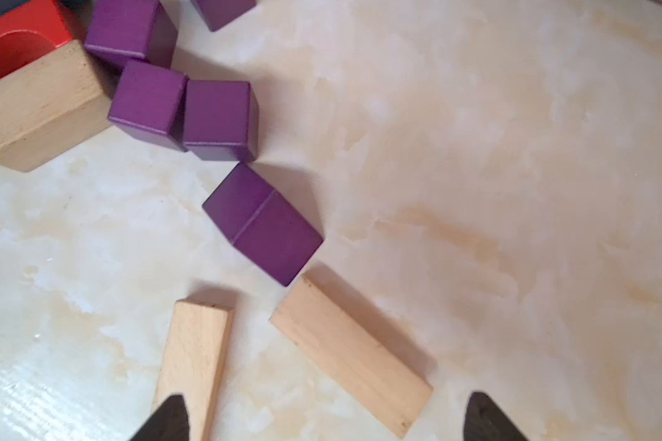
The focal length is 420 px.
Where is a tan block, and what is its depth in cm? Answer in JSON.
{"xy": [352, 355], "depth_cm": 18.6}
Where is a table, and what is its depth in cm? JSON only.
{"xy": [496, 210], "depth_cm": 21.3}
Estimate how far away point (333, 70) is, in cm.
22.4
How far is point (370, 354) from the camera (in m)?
0.186
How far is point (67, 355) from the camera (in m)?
0.194
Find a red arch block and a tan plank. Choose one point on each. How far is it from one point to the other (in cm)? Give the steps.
Red arch block: at (8, 43), depth: about 19.7 cm
Tan plank: at (191, 370), depth: about 18.2 cm
Difference in the image plane: about 16.7 cm
Depth difference = 19.7 - 18.2 = 1.5 cm
Distance = sqrt(difference in the image plane^2 + depth difference^2) = sqrt(16.7^2 + 1.5^2) = 16.8 cm
